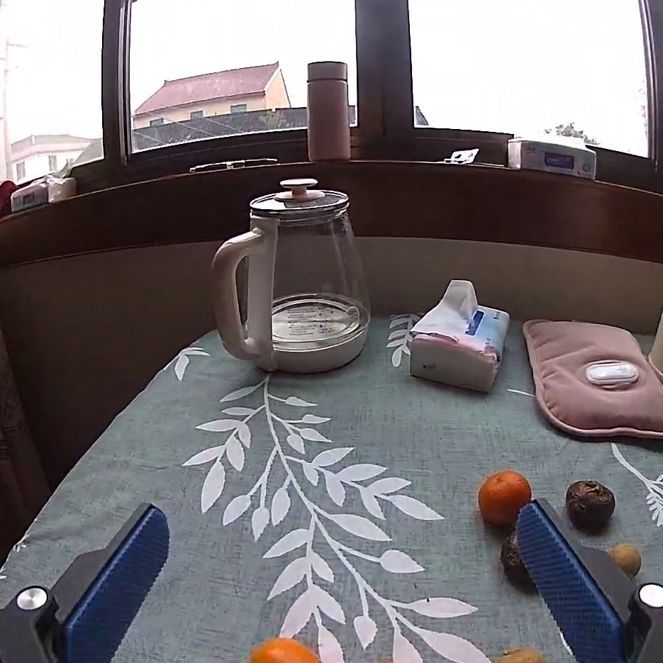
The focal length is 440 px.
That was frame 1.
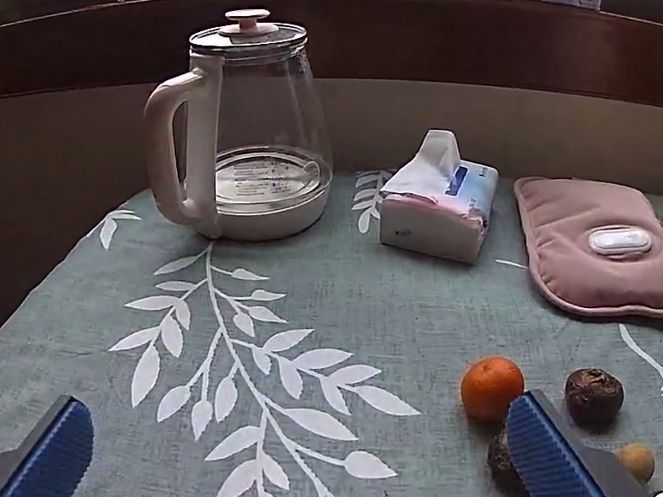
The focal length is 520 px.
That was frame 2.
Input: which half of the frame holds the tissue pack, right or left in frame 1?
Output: right
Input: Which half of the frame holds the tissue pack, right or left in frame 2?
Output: right
